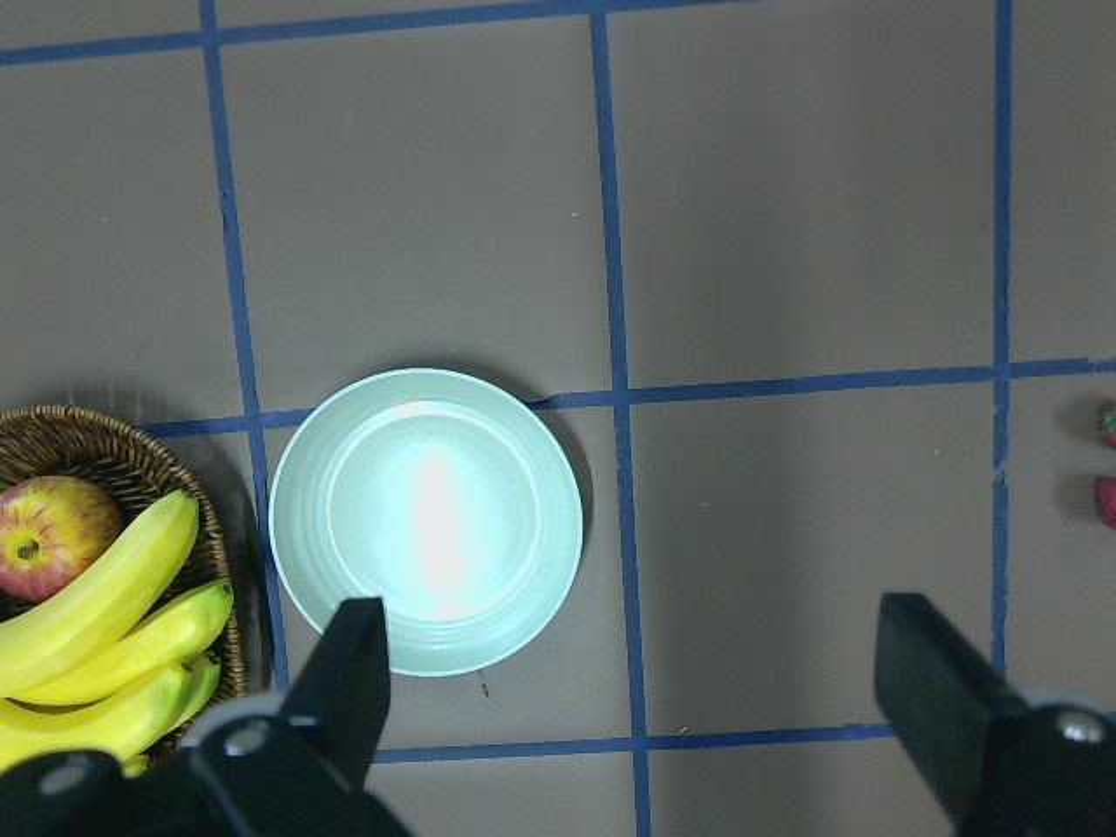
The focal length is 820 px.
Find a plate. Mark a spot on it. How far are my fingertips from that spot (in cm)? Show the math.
Where the fingertips would meet: pixel (630, 613), depth: about 15.9 cm
Plate: pixel (424, 492), depth: about 52.6 cm
Ahead = object depth - fingertip depth = 52.6 - 15.9 = 36.7 cm
Right of the fingertips: about -10.7 cm
Down from the fingertips: about 1.1 cm
Total distance = sqrt(ahead^2 + right^2 + down^2) = sqrt(36.7^2 + (-10.7)^2 + 1.1^2) = 38.2 cm
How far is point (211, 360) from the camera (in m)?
0.524
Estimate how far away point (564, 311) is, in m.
0.514
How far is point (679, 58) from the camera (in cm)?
49.2
